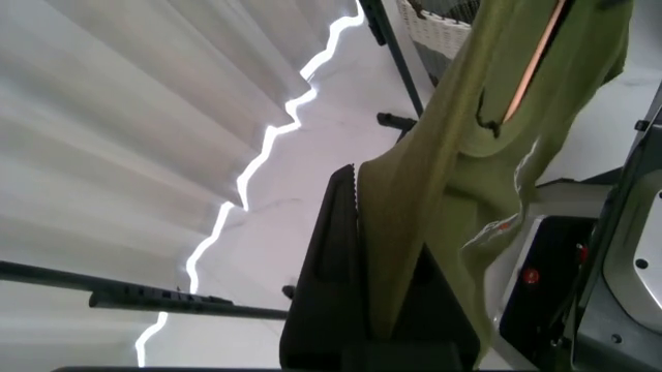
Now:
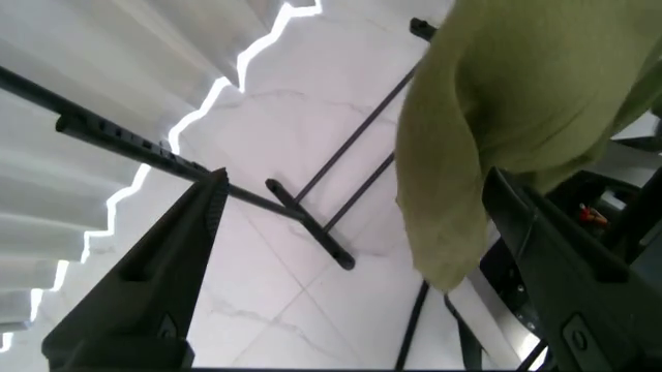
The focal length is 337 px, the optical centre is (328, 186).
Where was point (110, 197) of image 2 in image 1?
[137, 339]
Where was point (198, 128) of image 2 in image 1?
[211, 252]
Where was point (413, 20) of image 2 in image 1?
[378, 115]
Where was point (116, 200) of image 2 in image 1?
[144, 341]
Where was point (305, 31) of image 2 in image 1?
[291, 143]
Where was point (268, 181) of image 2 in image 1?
[284, 288]
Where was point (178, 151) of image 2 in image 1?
[196, 278]
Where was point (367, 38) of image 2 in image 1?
[345, 138]
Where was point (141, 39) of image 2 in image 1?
[150, 190]
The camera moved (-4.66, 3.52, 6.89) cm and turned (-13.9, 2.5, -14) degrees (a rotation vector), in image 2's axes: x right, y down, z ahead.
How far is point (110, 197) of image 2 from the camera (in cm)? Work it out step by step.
Match in image 1: (137, 339)
Lens distortion: small
With the camera's turn undone = (137, 339) rotated by (13.9, -2.5, 14) degrees = (108, 203)
Parallax in y = 203 - 197 = 6 px, too small to triangulate
Depth by eye: about 133.7 cm
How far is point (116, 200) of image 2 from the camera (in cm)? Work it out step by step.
Match in image 1: (144, 341)
Lens distortion: small
With the camera's turn undone = (144, 341) rotated by (13.9, -2.5, 14) degrees = (115, 206)
Parallax in y = 206 - 200 = 6 px, too small to triangulate
Depth by eye: about 134.9 cm
